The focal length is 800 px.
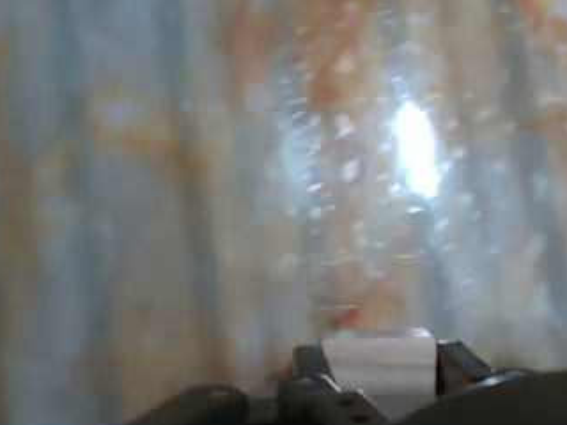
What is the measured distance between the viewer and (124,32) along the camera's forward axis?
0.330 metres

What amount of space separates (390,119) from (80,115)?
0.128 m

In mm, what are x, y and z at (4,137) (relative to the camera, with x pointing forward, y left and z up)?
(328, 116, 31)

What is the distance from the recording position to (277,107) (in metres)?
0.326

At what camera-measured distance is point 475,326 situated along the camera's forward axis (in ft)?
1.041

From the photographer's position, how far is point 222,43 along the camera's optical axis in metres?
0.329

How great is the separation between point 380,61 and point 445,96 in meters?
0.030

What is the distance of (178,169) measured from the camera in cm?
32.5

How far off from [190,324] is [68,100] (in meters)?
0.106

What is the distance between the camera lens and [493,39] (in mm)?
325

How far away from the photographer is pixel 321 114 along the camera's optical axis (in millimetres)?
325

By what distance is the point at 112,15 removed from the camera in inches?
13.03

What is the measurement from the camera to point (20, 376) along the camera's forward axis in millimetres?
320

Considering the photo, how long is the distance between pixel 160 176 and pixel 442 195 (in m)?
0.114

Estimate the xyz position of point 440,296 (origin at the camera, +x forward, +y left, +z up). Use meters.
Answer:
(0.319, -0.061, -0.033)

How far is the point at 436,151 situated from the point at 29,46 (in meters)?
0.174

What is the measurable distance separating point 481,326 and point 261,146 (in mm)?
112

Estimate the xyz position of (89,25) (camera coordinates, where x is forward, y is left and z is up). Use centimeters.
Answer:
(33.1, 8.2, 7.9)
